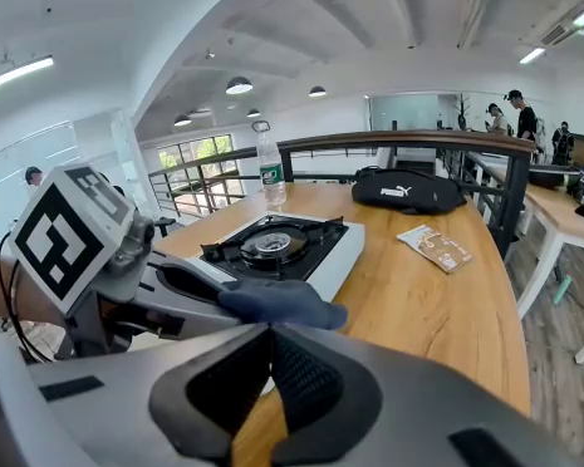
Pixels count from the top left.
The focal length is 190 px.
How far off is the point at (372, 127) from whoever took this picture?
The range from the camera to the point at (372, 127) is 5.05 m.
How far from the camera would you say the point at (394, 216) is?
Along the camera's viewing axis, the point at (394, 216) is 0.55 m out.
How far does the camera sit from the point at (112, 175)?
Looking through the camera, the point at (112, 175) is about 2.64 m away.
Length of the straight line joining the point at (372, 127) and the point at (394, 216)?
The point at (394, 216) lies at a distance from the point at (372, 127) of about 5.86 m.
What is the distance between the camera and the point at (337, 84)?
The camera's distance to the point at (337, 84) comes out to 4.53 m.
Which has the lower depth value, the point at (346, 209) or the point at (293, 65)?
Between the point at (346, 209) and the point at (293, 65), the one that comes first in depth is the point at (346, 209).
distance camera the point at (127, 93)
The camera's distance to the point at (127, 93) comes out to 2.11 m.
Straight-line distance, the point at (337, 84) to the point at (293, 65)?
As the crow flies, the point at (337, 84) to the point at (293, 65) is 1.34 m.
